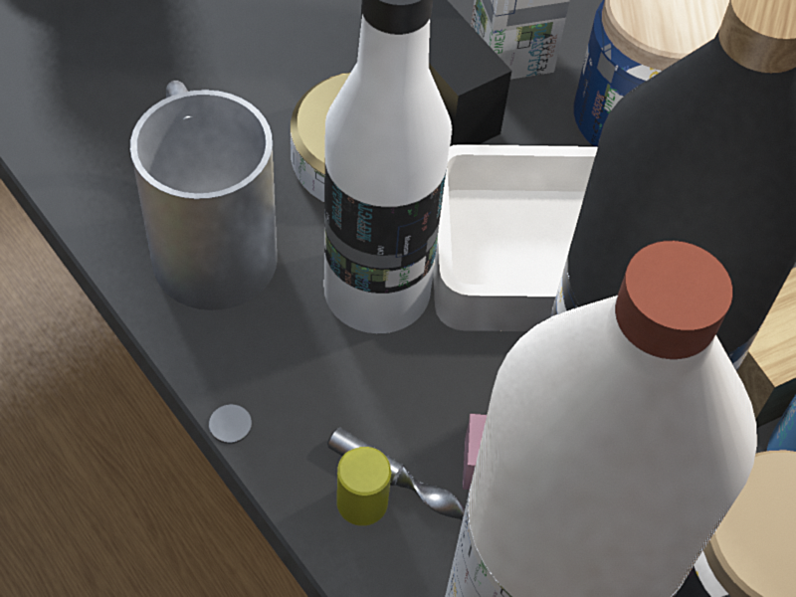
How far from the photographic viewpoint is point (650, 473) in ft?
1.285

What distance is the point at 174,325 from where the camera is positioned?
711mm

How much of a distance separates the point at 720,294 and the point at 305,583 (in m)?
0.347

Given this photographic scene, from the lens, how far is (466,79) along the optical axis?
746mm

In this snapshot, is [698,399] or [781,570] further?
[781,570]

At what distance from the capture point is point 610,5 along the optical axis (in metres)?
0.726

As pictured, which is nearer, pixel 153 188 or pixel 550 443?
pixel 550 443

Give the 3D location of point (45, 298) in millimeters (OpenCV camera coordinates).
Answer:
(-481, -1, 1773)

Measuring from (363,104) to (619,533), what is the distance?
25.4 centimetres

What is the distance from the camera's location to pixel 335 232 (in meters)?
0.656

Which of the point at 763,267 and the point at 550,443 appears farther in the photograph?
the point at 763,267

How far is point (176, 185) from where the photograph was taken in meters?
0.721

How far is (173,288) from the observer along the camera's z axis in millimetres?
710

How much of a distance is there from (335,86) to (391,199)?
0.174 metres

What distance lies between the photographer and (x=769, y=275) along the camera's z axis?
0.489 m

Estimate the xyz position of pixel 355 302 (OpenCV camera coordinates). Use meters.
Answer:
(-0.023, 0.002, 0.694)

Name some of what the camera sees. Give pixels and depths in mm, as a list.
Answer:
- mug [212, 228]: 655 mm
- bottle [385, 173]: 599 mm

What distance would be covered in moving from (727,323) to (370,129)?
183mm
